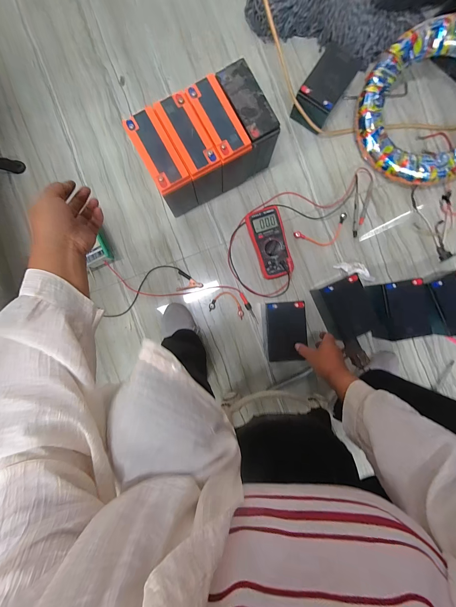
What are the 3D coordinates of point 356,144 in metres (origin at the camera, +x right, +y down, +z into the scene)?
(0.392, -0.487, 0.770)

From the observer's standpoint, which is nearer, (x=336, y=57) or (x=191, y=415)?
(x=191, y=415)

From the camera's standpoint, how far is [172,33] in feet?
2.56

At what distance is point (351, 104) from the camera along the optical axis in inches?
30.09

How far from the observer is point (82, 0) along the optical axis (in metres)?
0.78

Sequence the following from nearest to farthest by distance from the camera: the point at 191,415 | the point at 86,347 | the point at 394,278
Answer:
the point at 191,415 → the point at 86,347 → the point at 394,278

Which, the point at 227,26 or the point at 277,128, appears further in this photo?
the point at 227,26

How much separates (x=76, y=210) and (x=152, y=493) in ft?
1.40

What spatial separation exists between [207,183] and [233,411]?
61.3cm

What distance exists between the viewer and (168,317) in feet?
2.35

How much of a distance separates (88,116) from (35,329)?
33.04 inches

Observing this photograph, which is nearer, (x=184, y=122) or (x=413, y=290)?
(x=184, y=122)

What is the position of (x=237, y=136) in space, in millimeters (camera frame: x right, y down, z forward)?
(23, -387, 583)

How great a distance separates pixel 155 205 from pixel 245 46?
55.9cm

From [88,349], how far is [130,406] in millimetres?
95

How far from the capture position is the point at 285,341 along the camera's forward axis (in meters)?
0.67

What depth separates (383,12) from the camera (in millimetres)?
709

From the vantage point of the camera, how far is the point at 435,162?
0.69 metres

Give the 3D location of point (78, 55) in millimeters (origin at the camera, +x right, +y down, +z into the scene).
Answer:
(-468, -776, 790)

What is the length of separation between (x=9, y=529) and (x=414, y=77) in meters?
1.26

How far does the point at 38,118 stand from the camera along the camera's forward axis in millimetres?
798

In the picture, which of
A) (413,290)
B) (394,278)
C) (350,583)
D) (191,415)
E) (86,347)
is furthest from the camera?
(394,278)

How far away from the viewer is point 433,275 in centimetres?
75.9
